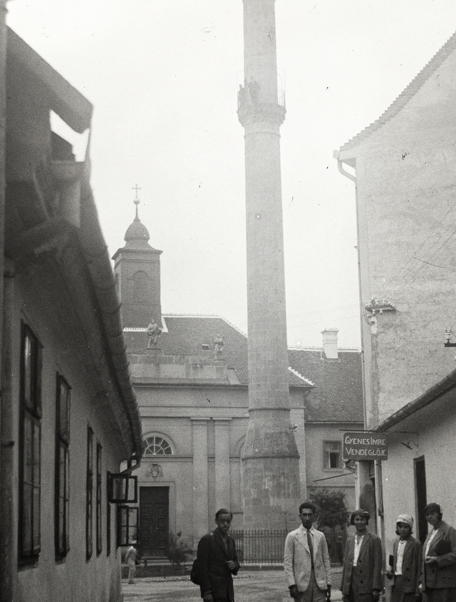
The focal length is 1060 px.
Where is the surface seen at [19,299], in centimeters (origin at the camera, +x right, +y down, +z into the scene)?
(-135, -1, 691)

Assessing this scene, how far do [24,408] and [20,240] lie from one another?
1189mm

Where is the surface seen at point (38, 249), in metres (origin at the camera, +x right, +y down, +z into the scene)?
(-1.16, -0.31, 6.48)

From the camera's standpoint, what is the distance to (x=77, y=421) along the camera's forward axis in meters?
11.0

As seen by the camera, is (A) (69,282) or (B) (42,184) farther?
(A) (69,282)

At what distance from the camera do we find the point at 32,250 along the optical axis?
21.3 feet

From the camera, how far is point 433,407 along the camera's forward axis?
642 inches

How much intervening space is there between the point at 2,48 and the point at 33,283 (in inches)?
74.2

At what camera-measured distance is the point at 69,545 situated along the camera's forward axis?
984 cm

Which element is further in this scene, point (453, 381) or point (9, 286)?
point (453, 381)

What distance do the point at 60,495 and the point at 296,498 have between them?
3509cm

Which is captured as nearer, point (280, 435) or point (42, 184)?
point (42, 184)

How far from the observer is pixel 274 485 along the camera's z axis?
141ft

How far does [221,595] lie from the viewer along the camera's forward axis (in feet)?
35.5

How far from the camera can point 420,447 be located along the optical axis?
1866 centimetres

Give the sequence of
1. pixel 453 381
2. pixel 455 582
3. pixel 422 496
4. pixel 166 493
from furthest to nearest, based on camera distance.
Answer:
pixel 166 493 > pixel 422 496 > pixel 453 381 > pixel 455 582

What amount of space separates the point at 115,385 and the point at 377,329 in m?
11.9

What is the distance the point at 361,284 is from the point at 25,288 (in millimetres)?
18476

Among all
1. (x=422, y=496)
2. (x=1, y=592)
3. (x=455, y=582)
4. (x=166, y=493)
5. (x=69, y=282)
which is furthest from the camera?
(x=166, y=493)

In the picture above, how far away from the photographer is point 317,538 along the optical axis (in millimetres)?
11525

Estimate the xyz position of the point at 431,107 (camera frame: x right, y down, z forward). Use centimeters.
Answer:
(455, -431, 2357)

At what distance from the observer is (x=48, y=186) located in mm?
6534

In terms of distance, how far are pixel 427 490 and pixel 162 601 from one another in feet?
29.5
